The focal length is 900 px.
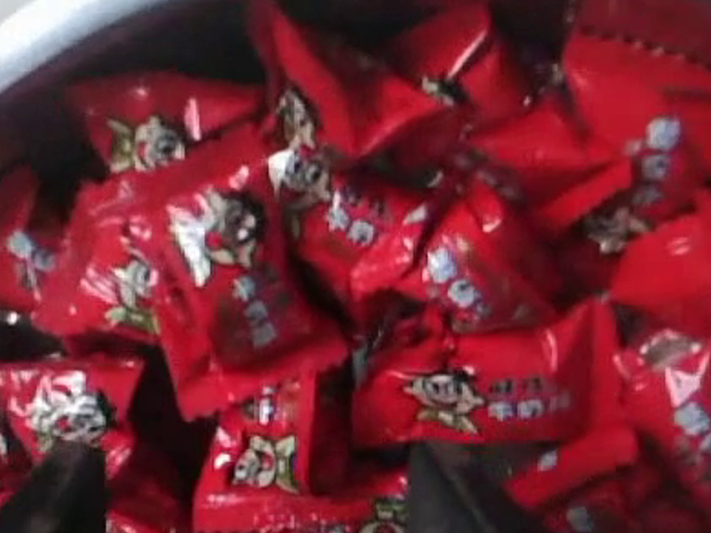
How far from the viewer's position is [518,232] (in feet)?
0.46

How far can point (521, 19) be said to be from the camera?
137mm

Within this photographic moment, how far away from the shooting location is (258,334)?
0.14 metres

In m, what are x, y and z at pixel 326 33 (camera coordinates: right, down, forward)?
(-0.004, -0.035, 0.137)

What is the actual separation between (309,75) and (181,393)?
2.18 inches

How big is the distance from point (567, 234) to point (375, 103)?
40 mm

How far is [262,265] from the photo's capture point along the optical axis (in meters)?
0.14

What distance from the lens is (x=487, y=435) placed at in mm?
156

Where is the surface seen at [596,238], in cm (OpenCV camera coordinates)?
(3.9, -0.5, 15.2)

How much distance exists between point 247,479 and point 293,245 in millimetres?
40

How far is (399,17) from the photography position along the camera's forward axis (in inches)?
5.43

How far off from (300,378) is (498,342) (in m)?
0.03

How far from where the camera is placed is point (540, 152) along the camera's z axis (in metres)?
0.14

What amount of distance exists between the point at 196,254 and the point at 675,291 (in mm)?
73

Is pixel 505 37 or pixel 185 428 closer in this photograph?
pixel 505 37

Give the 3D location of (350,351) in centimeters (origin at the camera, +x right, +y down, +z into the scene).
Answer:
(-0.1, 1.4, 15.3)

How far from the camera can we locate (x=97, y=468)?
4.11 inches

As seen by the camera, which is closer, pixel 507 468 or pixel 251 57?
pixel 251 57

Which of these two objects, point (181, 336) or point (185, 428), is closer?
point (181, 336)

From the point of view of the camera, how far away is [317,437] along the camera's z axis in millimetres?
151
